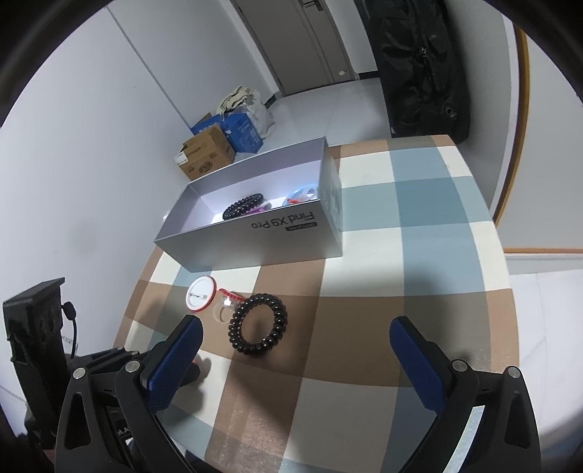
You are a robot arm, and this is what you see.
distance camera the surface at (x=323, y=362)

5.5 inches

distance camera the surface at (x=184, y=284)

9.5 inches

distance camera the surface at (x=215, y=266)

8.9 inches

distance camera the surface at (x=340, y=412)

4.5 inches

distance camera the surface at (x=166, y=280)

10.3 inches

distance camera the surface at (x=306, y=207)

5.7 inches

